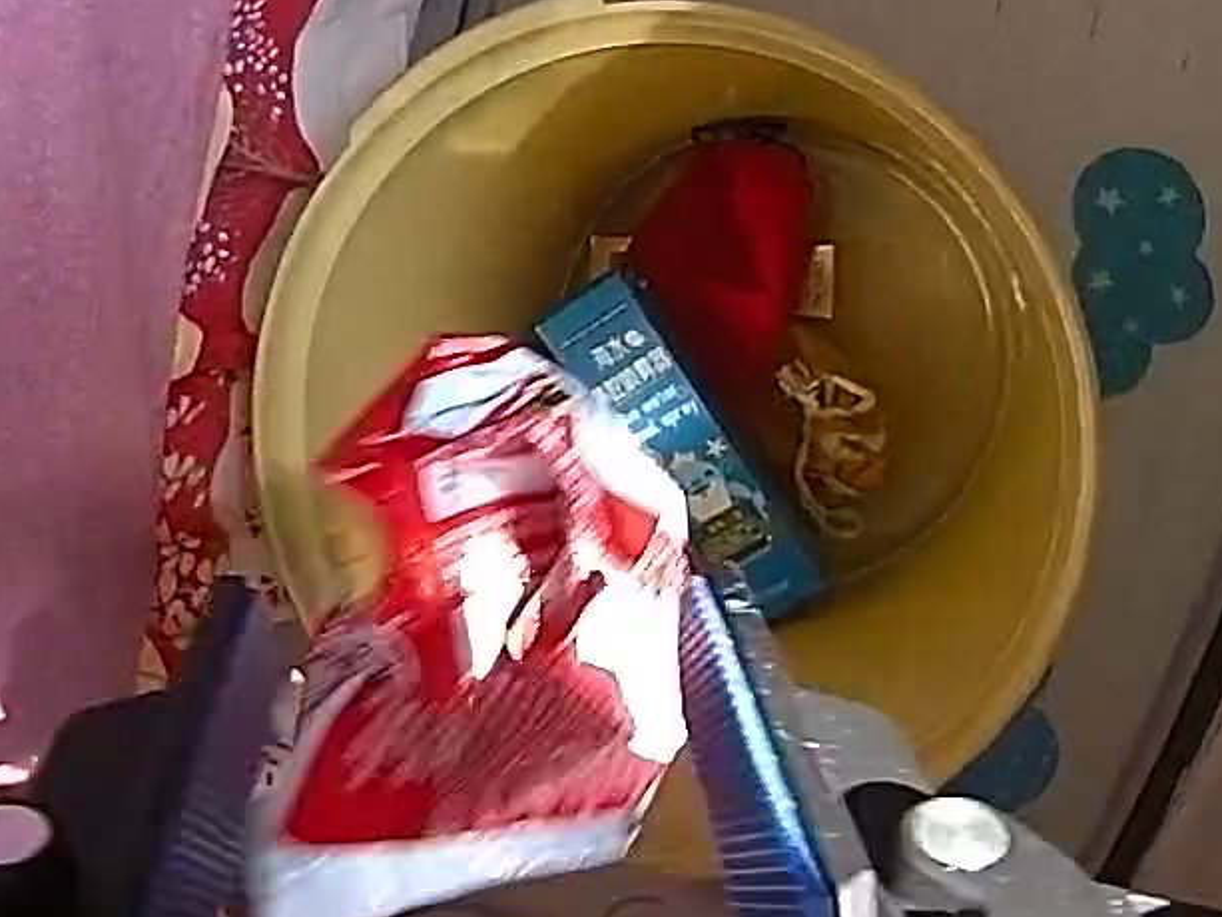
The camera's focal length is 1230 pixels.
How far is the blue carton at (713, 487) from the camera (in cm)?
59.1
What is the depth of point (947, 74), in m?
0.580
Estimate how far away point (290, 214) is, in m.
0.492
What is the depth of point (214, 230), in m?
0.443
